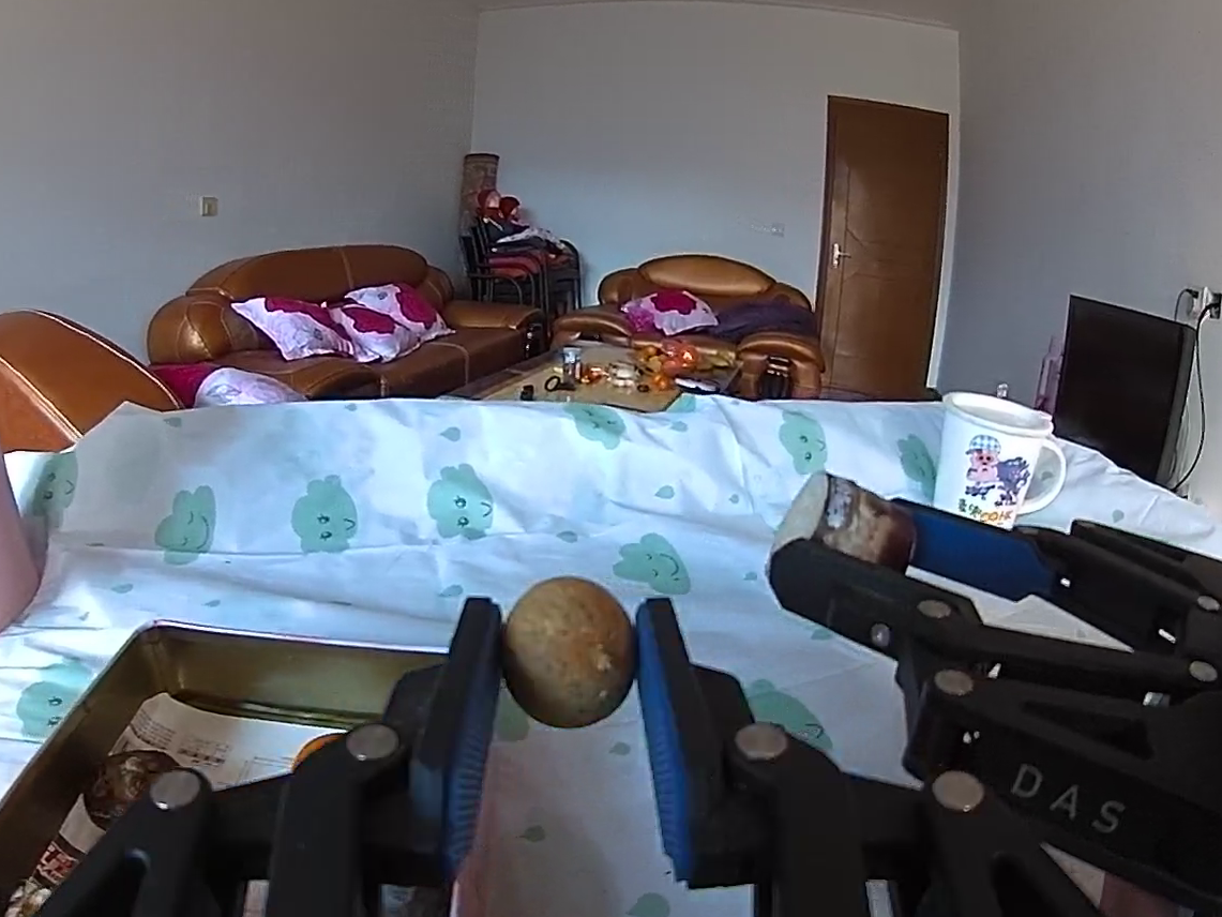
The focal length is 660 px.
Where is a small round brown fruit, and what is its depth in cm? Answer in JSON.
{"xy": [564, 636], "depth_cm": 10.7}
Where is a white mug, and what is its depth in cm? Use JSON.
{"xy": [999, 462], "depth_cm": 41.9}
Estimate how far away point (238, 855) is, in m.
0.062
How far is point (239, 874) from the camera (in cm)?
6.3
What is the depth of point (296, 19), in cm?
264.1
